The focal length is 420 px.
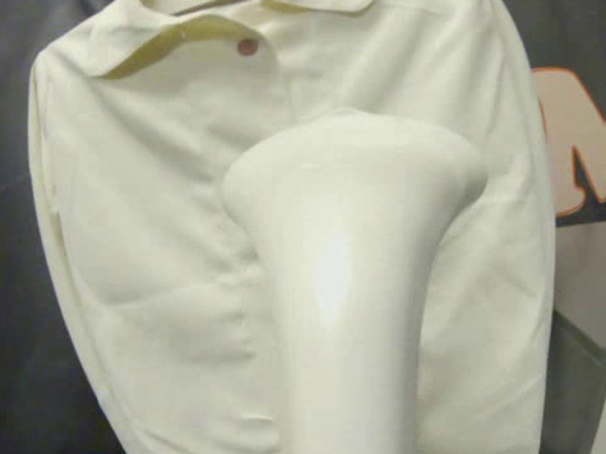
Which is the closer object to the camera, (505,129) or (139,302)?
(505,129)

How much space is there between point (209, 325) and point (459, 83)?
25.3 cm

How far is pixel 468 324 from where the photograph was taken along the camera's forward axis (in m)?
0.261

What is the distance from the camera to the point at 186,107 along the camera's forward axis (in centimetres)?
27.0

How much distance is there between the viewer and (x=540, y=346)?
25.7cm

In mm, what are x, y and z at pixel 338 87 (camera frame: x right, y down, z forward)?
(19, -106, 259)

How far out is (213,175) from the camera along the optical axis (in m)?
0.273

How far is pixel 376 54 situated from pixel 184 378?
297mm

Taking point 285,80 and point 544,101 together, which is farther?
point 544,101

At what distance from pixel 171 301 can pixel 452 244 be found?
0.646 ft

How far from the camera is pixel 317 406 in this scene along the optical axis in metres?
0.089

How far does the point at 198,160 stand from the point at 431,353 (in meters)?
0.220

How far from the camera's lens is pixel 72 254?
0.295 m

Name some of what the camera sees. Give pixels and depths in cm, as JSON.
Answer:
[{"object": "steamer", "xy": [354, 369], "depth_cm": 9.0}, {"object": "shirt", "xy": [175, 241], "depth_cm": 28.1}]

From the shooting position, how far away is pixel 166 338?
0.288m

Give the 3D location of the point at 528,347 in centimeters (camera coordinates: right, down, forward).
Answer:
(16.2, 9.2, 25.6)

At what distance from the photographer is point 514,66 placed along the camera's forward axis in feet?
0.871
